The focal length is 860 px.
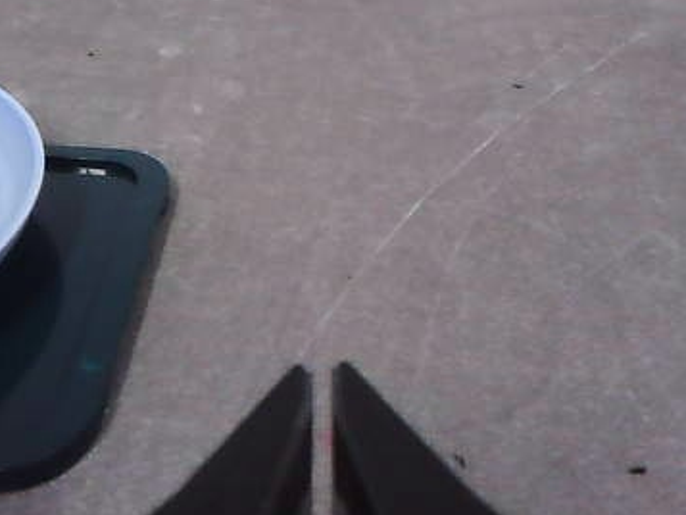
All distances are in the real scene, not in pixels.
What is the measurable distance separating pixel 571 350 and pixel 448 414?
0.184 feet

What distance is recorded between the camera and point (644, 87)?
47.7 cm

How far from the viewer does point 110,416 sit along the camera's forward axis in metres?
0.263

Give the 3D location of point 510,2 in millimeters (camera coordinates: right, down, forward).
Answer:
(109, -166, 556)

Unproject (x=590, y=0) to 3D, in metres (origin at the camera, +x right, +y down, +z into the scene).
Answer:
(0.165, -0.171, 0.571)

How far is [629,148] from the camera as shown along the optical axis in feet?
1.380

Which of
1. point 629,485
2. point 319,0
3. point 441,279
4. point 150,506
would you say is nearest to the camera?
point 150,506

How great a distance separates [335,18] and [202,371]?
0.299 m

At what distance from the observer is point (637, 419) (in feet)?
0.931

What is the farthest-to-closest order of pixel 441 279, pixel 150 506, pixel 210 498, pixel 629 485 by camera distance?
pixel 441 279 → pixel 629 485 → pixel 150 506 → pixel 210 498

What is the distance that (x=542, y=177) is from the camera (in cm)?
39.3

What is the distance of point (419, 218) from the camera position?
0.359 m

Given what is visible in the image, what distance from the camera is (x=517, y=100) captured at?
17.76 inches

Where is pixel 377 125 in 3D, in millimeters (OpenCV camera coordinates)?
(17, -64, 418)

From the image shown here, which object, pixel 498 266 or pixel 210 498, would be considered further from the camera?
pixel 498 266

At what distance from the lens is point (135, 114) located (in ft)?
1.329

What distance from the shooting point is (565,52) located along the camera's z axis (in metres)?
0.503

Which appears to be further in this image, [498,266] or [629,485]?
[498,266]

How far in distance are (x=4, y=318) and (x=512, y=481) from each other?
167 mm

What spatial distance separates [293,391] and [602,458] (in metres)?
0.186

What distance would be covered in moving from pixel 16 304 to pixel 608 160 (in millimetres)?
271

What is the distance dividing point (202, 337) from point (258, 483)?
8.21 inches

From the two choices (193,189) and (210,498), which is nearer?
(210,498)
